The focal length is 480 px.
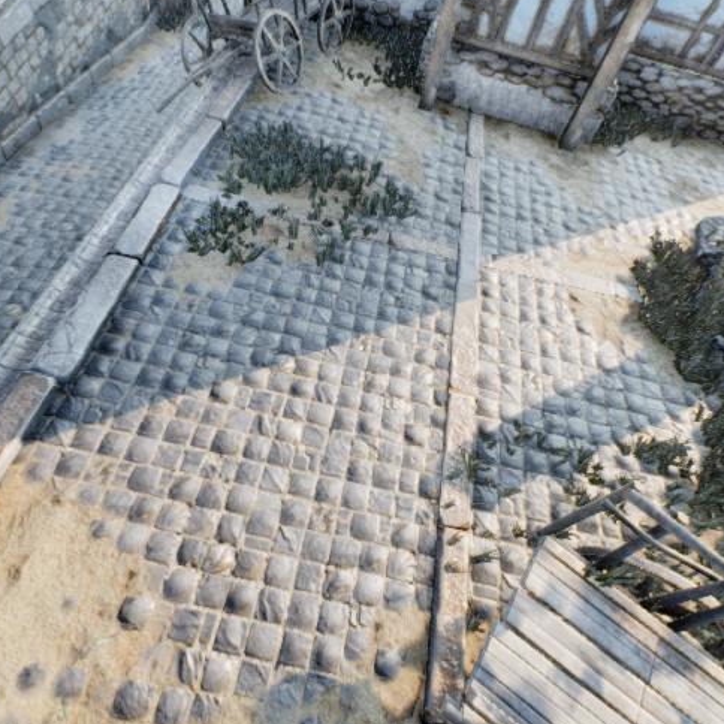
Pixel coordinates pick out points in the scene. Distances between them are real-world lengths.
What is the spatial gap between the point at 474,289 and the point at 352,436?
2612 millimetres

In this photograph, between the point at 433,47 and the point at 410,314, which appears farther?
the point at 433,47

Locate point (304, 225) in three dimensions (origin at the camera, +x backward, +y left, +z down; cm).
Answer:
(-637, 77, -184)

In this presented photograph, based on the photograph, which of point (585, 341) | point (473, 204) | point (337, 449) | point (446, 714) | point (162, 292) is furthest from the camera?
point (473, 204)

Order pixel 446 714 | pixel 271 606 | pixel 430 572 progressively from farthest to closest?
pixel 430 572, pixel 271 606, pixel 446 714

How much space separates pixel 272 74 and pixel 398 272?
5032mm

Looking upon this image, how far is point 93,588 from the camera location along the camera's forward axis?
378 centimetres

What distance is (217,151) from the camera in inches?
275

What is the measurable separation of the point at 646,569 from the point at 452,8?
783cm

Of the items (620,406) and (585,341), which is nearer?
(620,406)

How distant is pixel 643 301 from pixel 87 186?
9.13m

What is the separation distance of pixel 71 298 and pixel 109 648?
11.4 ft

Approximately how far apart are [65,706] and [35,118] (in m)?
10.3

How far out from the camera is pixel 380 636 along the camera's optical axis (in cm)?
388

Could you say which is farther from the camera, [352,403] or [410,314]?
[410,314]

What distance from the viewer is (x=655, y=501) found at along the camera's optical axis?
4870mm

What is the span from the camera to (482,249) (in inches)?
261

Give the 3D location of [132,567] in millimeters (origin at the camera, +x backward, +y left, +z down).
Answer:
(-3892, 1838, 1644)

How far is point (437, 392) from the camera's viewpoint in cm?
522

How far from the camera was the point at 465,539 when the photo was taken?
4.33m

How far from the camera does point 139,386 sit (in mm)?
4757

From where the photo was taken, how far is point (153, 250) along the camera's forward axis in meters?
5.75

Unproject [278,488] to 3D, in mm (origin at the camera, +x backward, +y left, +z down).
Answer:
(-4404, 755, 1149)
